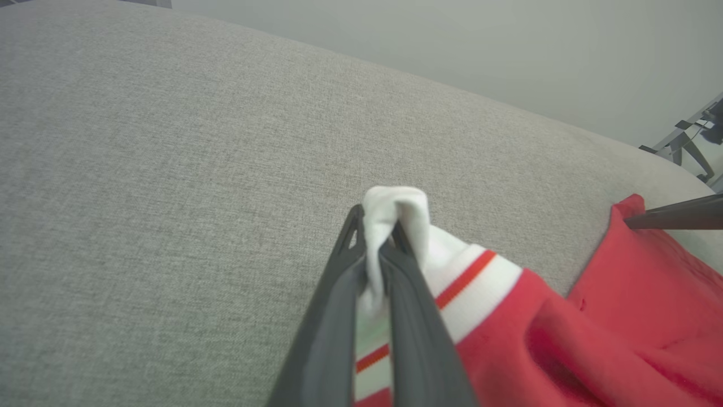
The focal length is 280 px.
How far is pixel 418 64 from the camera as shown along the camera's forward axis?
1.852 ft

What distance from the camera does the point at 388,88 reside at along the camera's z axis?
28.8 centimetres

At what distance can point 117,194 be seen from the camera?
0.448 feet

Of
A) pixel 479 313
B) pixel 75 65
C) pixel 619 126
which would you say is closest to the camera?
pixel 479 313

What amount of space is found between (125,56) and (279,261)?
0.709ft

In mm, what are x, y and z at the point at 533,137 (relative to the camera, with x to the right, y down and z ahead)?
(199, -66, 311)

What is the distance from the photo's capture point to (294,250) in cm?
14.4

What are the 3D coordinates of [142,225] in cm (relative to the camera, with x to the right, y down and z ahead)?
(-10.6, 1.5, 13.1)

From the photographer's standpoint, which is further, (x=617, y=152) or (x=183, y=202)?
(x=617, y=152)

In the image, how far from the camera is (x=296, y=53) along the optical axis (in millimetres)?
289

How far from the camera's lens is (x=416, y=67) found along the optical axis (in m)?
0.569

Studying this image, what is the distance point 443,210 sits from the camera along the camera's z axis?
0.623 ft

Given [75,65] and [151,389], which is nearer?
[151,389]

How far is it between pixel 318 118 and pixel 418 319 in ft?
0.601

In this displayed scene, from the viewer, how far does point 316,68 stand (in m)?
0.274

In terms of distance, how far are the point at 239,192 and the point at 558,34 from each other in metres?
0.639

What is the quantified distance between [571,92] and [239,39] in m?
0.668

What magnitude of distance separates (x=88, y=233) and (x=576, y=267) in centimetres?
29.1

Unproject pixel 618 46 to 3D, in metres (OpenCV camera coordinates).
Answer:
(0.504, -0.288, 0.508)

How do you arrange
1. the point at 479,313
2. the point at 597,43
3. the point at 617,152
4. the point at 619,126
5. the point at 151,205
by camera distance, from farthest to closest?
the point at 619,126
the point at 597,43
the point at 617,152
the point at 151,205
the point at 479,313

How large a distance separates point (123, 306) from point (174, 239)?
34 mm

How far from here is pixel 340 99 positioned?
0.245 metres

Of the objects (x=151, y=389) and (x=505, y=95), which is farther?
(x=505, y=95)
